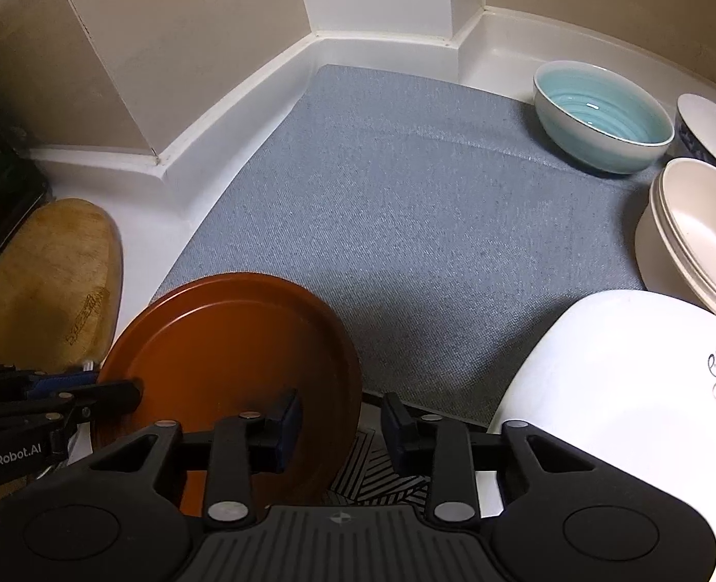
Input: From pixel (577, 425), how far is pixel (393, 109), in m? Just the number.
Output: 0.276
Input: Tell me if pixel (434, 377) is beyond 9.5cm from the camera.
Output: Yes.
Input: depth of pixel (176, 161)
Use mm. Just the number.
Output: 248
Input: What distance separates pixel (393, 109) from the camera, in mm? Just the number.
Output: 303
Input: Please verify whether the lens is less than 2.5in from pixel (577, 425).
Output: No.
